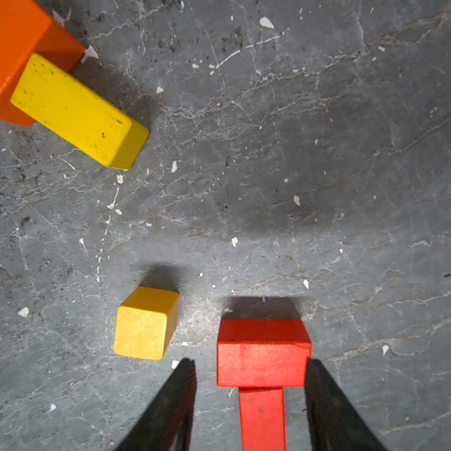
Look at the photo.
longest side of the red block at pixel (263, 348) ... 5.9cm
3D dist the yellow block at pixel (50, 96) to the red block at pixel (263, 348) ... 17.7cm
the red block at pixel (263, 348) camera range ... 15.8cm
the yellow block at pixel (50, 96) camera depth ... 13.2cm
